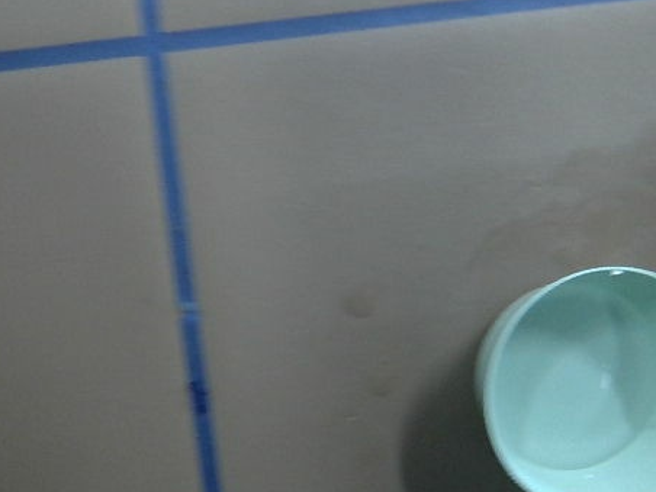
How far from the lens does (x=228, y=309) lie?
1.129 ft

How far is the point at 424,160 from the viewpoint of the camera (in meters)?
0.358

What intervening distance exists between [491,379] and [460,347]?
3.3 centimetres

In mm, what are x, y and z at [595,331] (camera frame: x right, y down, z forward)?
(142, 46, 367)

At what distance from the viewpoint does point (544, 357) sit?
0.363 meters

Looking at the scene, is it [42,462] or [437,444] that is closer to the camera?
[42,462]

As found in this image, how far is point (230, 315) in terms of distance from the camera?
13.55 inches

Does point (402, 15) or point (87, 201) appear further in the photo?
point (402, 15)

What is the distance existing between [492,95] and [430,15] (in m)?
0.052

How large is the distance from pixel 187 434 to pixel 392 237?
14.8cm

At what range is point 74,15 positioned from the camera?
1.091 ft

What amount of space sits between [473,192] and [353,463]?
157 mm

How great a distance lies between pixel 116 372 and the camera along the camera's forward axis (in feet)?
1.101

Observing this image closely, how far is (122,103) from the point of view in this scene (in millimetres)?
336

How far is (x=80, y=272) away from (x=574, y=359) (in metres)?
0.261

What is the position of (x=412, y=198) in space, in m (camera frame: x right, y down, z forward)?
(0.044, -0.025, 0.357)

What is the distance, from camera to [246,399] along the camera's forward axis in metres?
0.345

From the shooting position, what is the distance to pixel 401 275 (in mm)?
357

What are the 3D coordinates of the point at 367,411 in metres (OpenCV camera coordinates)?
(0.021, 0.087, 0.355)

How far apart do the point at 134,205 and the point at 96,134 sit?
0.130 ft
